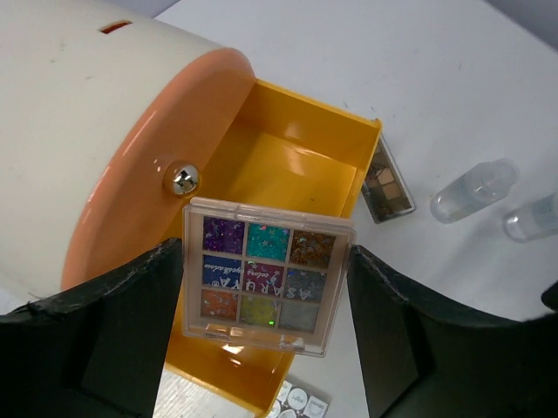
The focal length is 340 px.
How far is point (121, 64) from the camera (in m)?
0.181
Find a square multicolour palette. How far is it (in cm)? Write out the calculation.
Position in the image: (264, 267)
Edge pixels: (184, 265), (339, 288)
Size in the image = √((339 − 184)² + (288 − 265)²) = 157 px
Actual size ≈ 6.6 cm
Depth = focal length × actual size / size in the image = 340 × 6.6 / 157 = 14.3 cm
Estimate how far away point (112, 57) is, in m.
0.182
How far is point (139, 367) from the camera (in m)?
0.102
